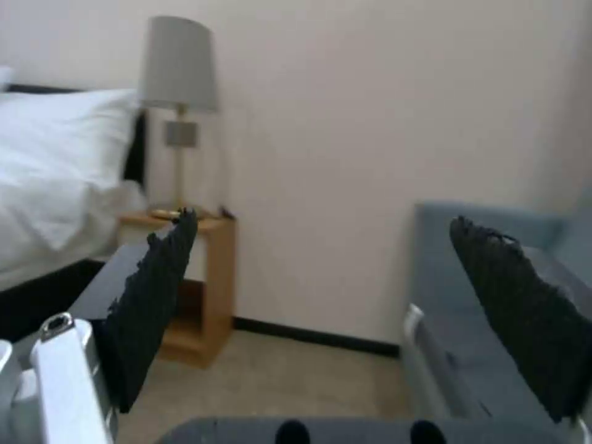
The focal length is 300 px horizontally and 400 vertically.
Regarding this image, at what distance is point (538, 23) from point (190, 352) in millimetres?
1717

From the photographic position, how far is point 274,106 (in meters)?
1.41

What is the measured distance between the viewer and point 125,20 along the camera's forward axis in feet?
4.83

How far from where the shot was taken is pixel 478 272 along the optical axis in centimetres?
10.2

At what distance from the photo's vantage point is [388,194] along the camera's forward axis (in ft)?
4.48

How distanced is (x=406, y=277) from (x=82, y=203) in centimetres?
127.9

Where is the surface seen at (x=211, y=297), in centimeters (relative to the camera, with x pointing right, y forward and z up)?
(-35.1, 123.7, -23.0)

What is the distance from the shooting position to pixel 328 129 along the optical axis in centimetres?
138.1

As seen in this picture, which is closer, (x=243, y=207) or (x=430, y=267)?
(x=430, y=267)

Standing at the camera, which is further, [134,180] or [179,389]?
[134,180]

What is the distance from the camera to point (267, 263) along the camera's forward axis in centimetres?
147.8

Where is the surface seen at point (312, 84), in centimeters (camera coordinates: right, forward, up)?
(6.9, 137.1, 47.3)

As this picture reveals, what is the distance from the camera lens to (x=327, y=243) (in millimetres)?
1428

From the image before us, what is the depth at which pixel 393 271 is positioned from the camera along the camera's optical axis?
1.39m

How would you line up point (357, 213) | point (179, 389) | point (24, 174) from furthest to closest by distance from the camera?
point (357, 213) → point (179, 389) → point (24, 174)

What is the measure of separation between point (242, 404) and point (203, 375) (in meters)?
0.21

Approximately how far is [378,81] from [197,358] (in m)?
1.17

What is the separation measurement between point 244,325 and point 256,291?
0.15 meters

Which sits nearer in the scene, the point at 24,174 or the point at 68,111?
the point at 24,174

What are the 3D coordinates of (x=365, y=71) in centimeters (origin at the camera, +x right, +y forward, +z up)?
(30.4, 132.8, 50.2)

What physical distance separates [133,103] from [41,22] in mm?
643

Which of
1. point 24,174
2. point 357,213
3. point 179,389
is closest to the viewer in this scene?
point 24,174

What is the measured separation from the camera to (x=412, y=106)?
4.312ft
